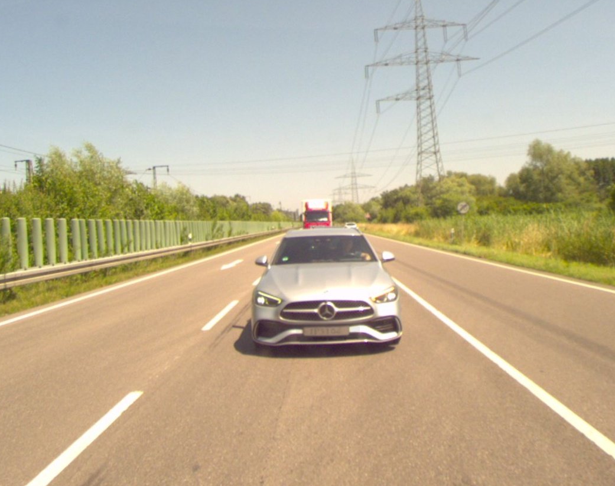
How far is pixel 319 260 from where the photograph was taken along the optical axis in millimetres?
9761

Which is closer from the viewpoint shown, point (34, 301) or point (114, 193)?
point (34, 301)

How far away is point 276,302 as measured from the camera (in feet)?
20.3

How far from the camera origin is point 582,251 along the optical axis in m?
16.4

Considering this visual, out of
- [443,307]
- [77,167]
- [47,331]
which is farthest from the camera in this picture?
[77,167]

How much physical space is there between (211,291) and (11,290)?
4450 mm

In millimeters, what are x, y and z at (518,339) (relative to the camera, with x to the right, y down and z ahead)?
(2854, 1284, 7221)

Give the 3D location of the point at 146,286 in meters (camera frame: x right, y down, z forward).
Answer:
(-4.62, 1.23, 15.64)

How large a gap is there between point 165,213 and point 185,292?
691 inches

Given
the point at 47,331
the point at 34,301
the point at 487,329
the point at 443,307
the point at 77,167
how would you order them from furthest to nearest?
the point at 77,167 → the point at 34,301 → the point at 443,307 → the point at 47,331 → the point at 487,329

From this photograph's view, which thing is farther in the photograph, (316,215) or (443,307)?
(316,215)

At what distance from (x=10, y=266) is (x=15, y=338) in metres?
3.91

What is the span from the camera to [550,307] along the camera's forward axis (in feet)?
31.5

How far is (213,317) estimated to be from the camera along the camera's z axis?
388 inches

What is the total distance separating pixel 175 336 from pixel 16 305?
562cm

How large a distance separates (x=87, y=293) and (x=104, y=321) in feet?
15.9

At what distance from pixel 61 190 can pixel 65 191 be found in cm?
62

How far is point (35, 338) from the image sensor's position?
866cm

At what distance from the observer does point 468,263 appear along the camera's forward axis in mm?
19006

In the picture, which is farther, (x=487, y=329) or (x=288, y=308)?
(x=487, y=329)

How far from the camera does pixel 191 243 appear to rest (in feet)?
91.9

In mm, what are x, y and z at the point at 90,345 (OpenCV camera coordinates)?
(-3154, 1480, 7928)

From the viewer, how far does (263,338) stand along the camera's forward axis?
6.13 m
